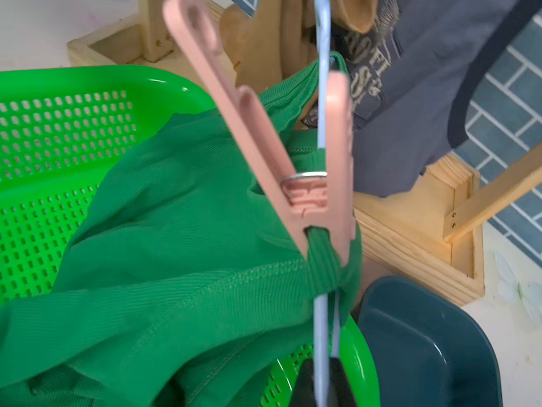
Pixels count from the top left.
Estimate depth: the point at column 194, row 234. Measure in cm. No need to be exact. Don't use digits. Eighteen centimetres.
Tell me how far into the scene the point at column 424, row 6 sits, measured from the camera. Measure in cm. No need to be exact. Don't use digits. Twenty-six centimetres.
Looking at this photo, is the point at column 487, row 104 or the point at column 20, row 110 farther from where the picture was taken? The point at column 487, row 104.
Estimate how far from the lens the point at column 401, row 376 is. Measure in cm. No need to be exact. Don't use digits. Thirty-two centimetres.
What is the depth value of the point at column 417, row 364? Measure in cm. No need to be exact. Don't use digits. Thirty-three centimetres.
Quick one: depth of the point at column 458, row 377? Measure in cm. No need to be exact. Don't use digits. Thirty-two centimetres.
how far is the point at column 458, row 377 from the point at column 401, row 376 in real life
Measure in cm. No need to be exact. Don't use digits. Seven centimetres.
